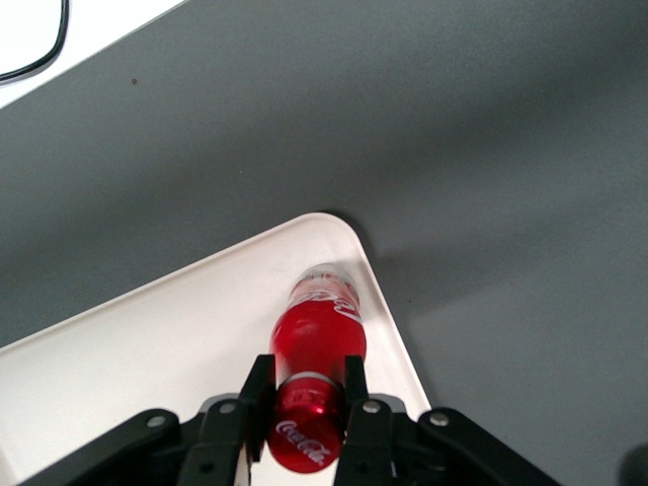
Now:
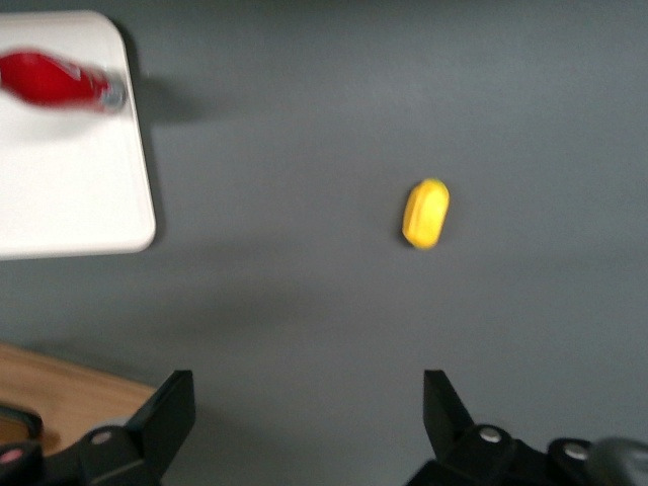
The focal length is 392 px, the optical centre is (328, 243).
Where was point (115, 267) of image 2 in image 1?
out of view
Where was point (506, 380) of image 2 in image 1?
out of view
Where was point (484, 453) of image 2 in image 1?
on the gripper
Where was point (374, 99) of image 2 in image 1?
out of view
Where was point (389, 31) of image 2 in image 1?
out of view
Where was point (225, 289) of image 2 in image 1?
out of view
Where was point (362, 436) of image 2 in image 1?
out of view
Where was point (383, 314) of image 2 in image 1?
out of view
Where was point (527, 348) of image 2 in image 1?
out of view
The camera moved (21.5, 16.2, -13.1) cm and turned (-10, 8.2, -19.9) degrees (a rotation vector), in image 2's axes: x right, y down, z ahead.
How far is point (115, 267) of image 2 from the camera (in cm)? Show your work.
Same point in image 1: out of view, so can't triangulate
Depth ≈ 50.0 cm
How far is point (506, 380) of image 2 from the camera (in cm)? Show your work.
Same point in image 1: out of view, so can't triangulate
Depth ≈ 56.5 cm
